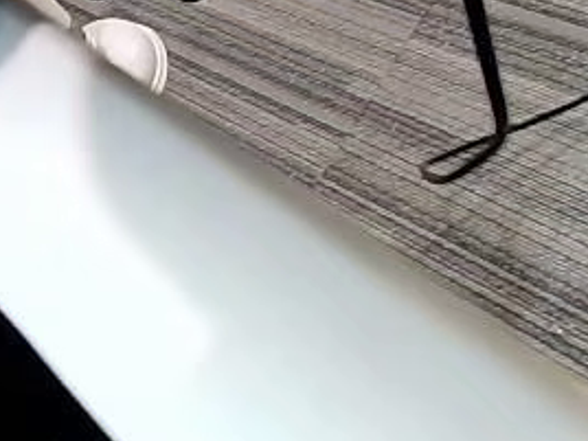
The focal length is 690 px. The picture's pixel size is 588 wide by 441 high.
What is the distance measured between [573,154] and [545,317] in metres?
0.127

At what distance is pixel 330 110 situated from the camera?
636mm

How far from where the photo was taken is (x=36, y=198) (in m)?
0.066

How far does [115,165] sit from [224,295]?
0.017 m

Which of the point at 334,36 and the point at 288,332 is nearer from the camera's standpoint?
the point at 288,332

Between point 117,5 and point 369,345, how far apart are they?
28.46 inches

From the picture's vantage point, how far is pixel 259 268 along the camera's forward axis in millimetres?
67

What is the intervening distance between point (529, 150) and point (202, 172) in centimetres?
56.0

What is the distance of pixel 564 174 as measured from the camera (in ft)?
1.920

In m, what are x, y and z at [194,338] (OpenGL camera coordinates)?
(-0.009, -0.011, -0.065)

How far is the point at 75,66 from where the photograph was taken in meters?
0.071

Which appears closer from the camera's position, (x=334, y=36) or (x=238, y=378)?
(x=238, y=378)

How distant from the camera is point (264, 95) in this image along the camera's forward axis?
0.654 m

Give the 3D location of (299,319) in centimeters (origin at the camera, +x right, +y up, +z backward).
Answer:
(0.0, -0.9, -6.6)

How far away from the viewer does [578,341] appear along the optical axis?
553 mm

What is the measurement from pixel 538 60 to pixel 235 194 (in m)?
0.593

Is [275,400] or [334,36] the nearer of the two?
[275,400]

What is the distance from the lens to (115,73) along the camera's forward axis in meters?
0.074

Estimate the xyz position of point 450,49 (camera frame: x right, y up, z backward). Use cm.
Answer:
(13.1, 14.9, -63.0)

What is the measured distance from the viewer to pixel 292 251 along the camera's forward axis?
0.223 feet

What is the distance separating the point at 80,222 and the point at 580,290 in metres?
0.543
